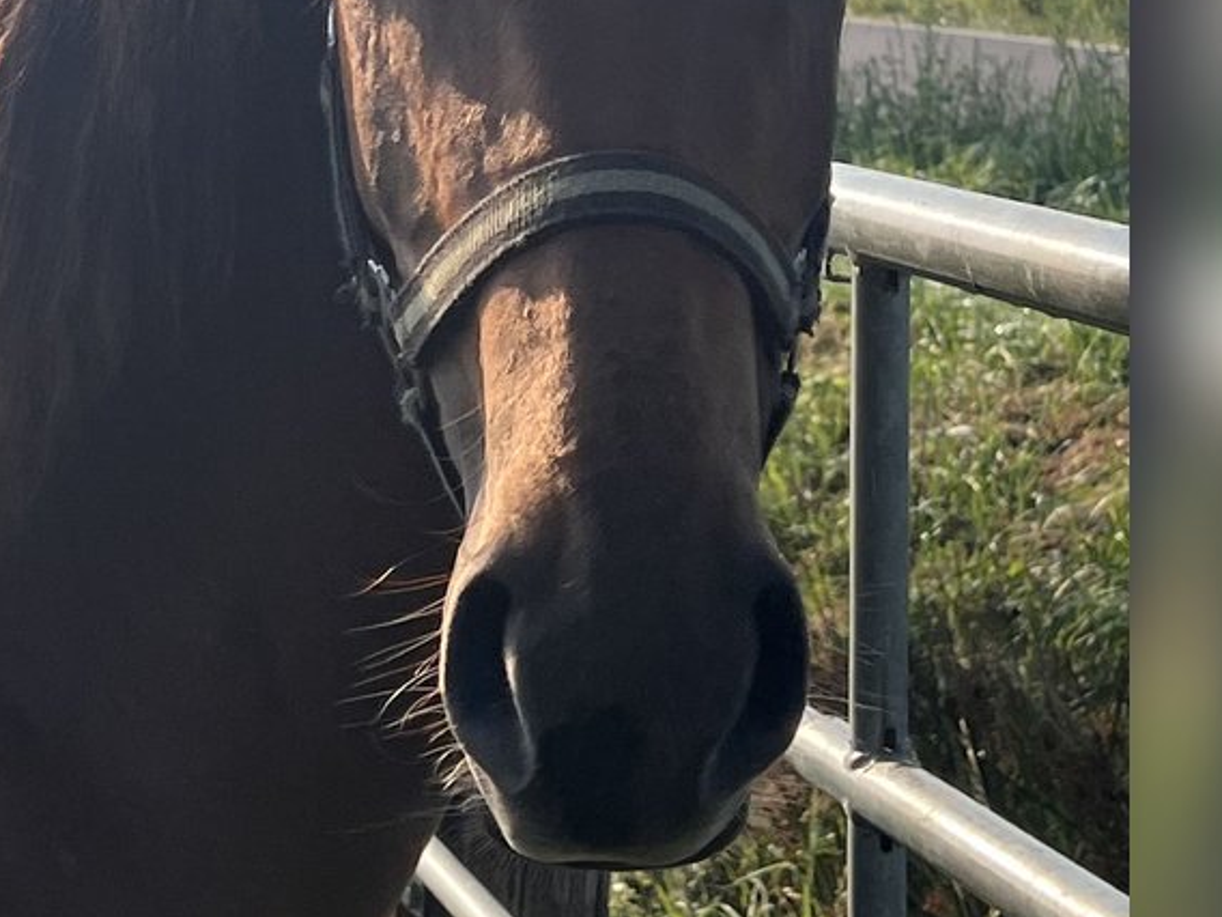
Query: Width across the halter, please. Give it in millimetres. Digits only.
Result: 180
